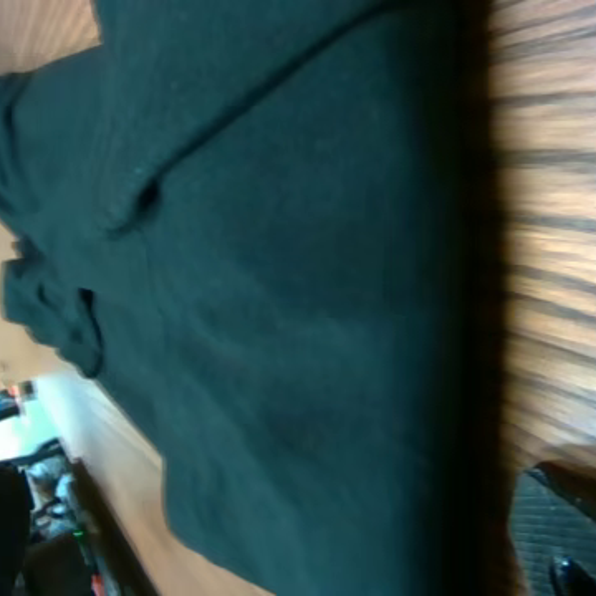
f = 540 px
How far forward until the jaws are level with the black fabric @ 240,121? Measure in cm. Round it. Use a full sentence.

For the fingertips to be even with the black fabric @ 240,121, the arm must advance 4 cm.

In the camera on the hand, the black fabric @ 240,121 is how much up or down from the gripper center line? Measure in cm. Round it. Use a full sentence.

In the tool frame, the up-or-down offset from the tool line to the black fabric @ 240,121 is 6 cm up.

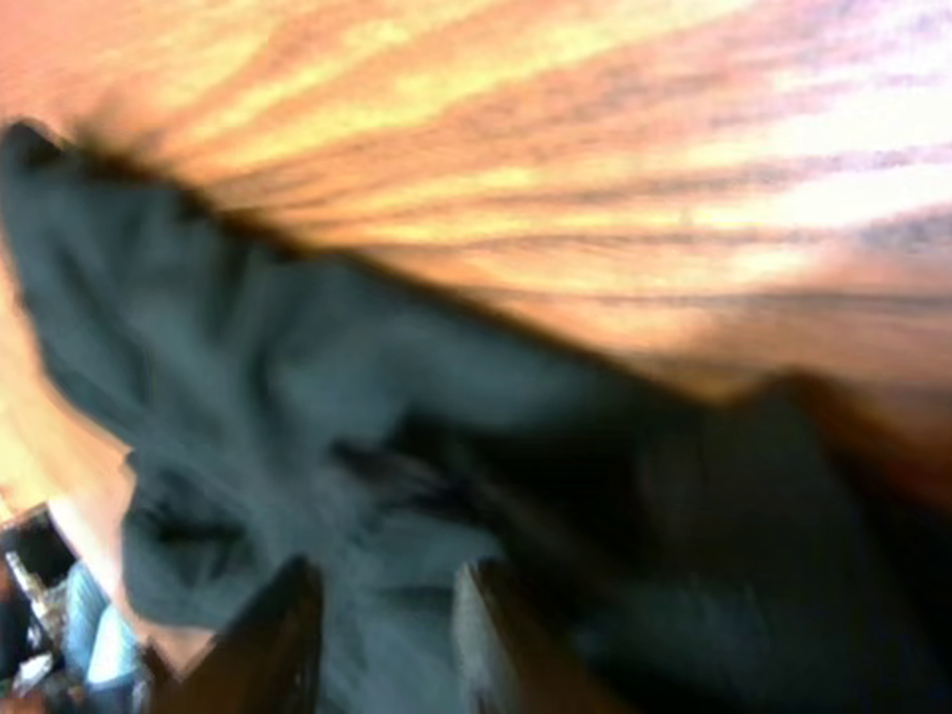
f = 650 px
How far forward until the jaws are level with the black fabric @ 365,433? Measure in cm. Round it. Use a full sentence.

For the fingertips to be even with the black fabric @ 365,433, the arm must advance 5 cm.

